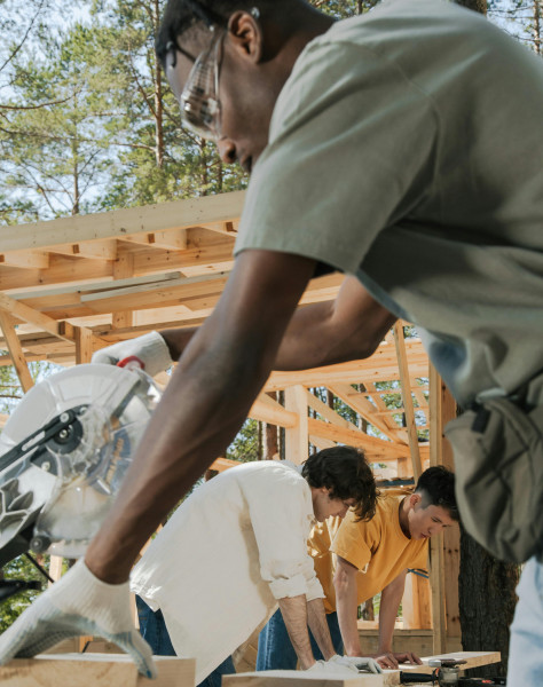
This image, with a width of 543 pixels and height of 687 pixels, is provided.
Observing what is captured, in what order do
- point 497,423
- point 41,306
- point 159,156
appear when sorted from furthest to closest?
point 159,156, point 41,306, point 497,423

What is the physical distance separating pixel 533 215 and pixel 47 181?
64.3 ft

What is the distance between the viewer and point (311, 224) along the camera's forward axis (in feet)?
3.06

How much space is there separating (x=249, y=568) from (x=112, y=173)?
1671 centimetres

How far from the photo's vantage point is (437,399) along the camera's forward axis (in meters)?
6.06

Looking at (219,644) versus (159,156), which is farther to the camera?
(159,156)

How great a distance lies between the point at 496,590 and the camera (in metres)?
5.39

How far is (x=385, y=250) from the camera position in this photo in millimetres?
1086

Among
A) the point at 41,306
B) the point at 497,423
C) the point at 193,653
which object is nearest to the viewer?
the point at 497,423

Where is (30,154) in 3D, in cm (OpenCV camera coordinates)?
(-529, -416, 1866)

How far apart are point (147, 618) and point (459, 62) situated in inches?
125

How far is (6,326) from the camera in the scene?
6.71m

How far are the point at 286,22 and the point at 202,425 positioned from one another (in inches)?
24.7

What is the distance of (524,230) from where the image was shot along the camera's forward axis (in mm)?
1069

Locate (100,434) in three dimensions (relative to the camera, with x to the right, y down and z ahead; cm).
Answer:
(-36, 19, 176)

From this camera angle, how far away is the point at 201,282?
6.78 meters

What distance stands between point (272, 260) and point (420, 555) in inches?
185

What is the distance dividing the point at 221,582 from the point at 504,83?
3049 mm

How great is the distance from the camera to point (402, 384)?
264 inches

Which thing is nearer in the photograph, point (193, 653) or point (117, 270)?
point (193, 653)

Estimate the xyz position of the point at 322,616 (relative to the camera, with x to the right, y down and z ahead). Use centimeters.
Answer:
(26, 137, 427)

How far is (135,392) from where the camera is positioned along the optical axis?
177 cm

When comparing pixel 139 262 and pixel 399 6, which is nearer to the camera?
pixel 399 6
